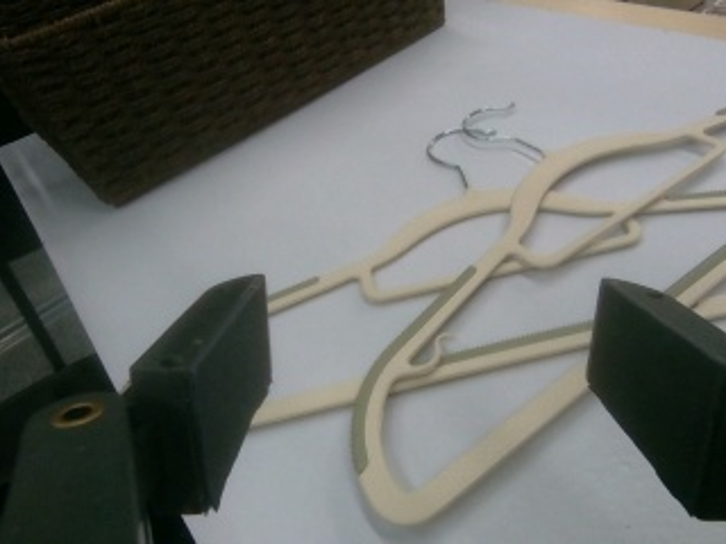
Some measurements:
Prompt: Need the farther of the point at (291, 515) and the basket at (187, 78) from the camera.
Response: the basket at (187, 78)

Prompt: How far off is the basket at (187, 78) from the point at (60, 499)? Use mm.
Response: around 370 mm

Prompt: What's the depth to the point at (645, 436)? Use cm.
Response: around 8.4 cm

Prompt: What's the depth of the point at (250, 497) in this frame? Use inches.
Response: around 8.2 in

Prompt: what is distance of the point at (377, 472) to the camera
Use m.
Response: around 0.201 m

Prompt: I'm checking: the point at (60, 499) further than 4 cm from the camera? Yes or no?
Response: yes

